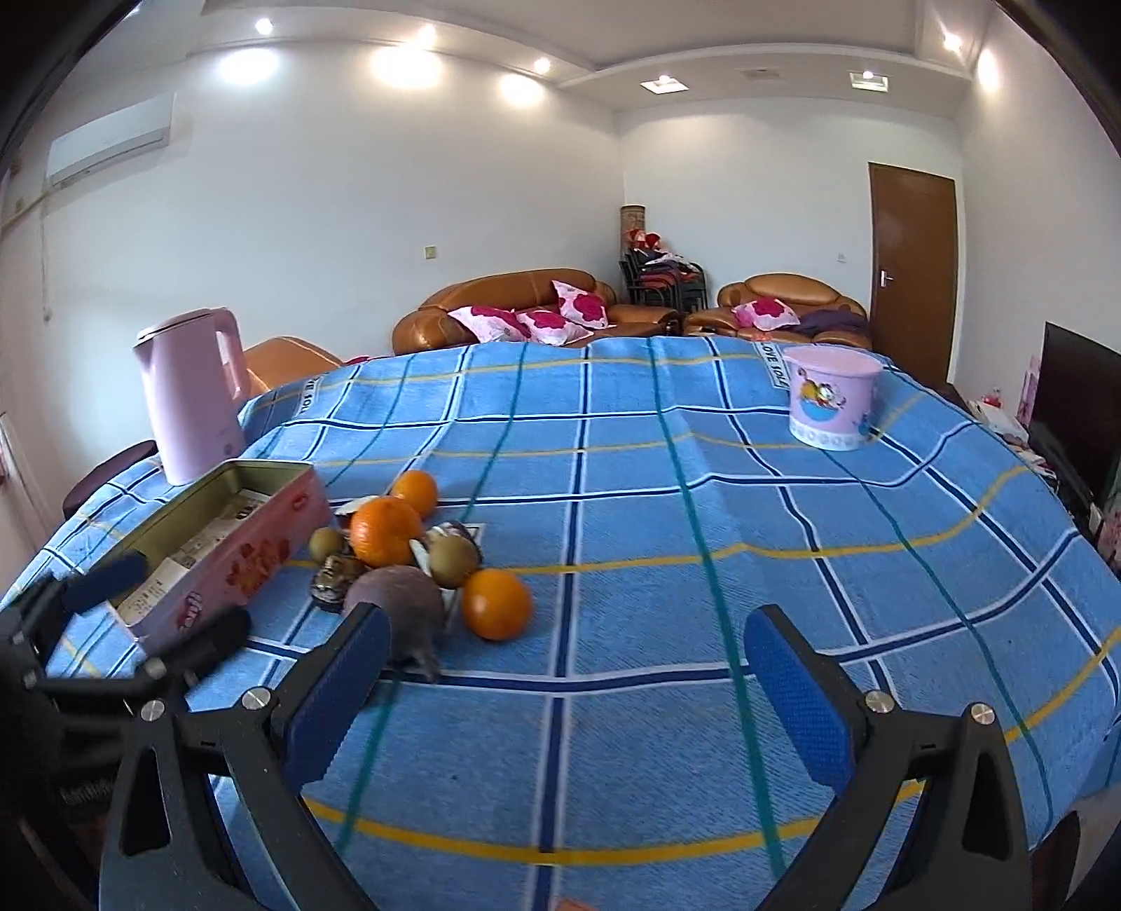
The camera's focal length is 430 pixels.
Operator: Does the orange fit in 50 mm of space side to side? Write 1 for yes and 0 for no.
Robot: 1
Operator: Compare the depth of the pink printed bucket and the orange; which is closer to the camera?
Robot: the orange
Operator: Distance of the pink printed bucket @ (831, 400) relative to the orange @ (496, 603)? Report lengths in mm.
Robot: 332 mm
